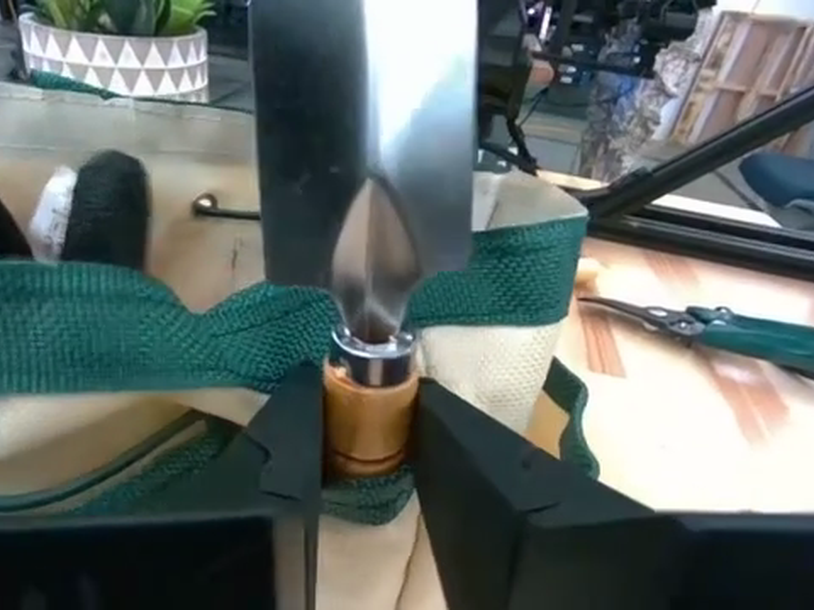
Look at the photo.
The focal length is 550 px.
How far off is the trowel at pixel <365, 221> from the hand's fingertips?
The trowel at pixel <365, 221> is located 4.8 cm from the end effector's fingertips.

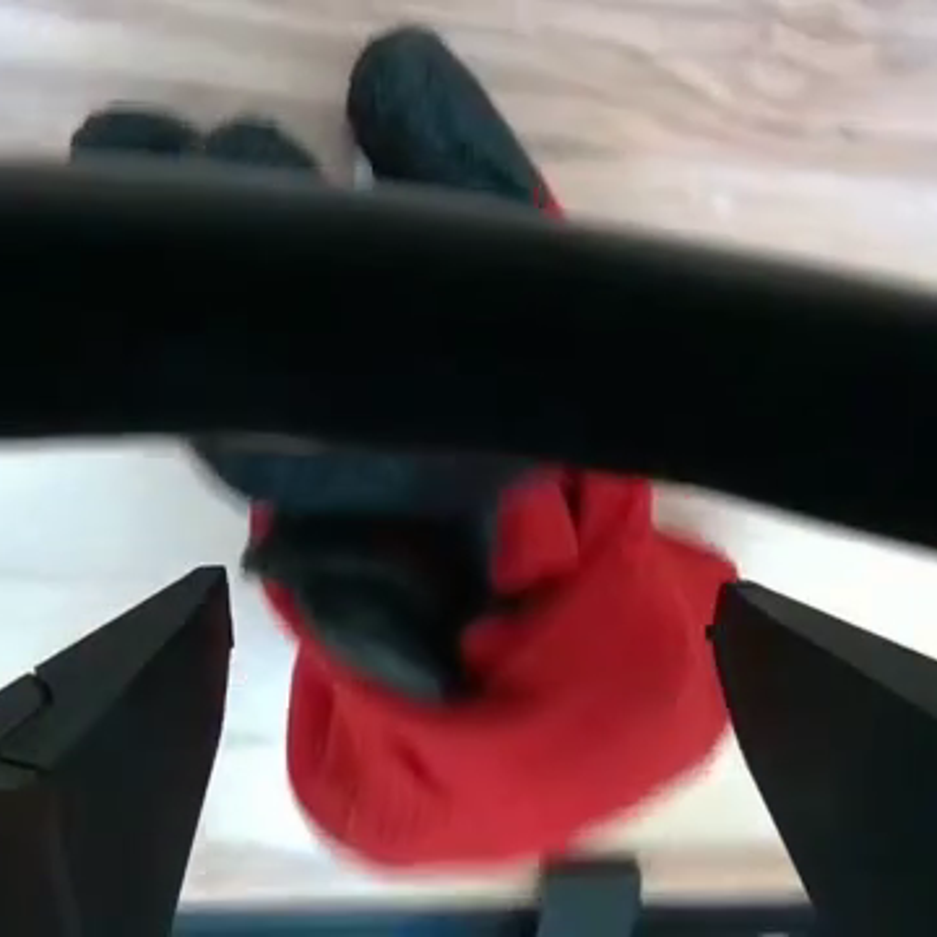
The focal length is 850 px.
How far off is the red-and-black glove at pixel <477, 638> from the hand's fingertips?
The red-and-black glove at pixel <477, 638> is located 0.6 cm from the end effector's fingertips.

